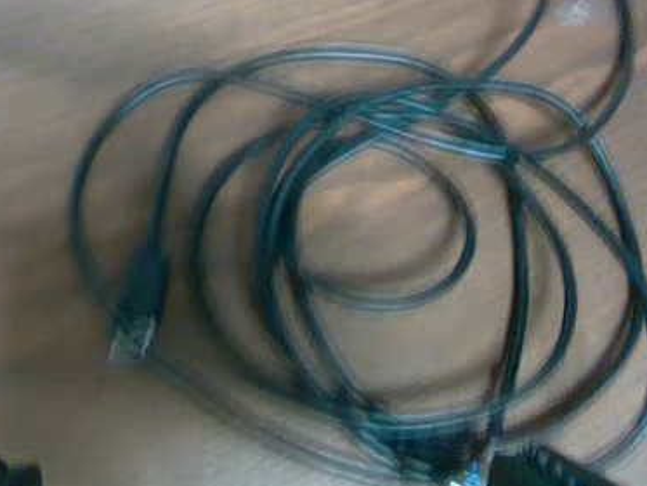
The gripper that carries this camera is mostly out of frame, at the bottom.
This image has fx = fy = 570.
Advance the TCP 7.7 centimetres along its approach direction: would it remain short of the black plug at (141,308)?
A) Yes
B) No
A

Check: the black plug at (141,308) lies to the left of the end effector?
A) Yes
B) No
A

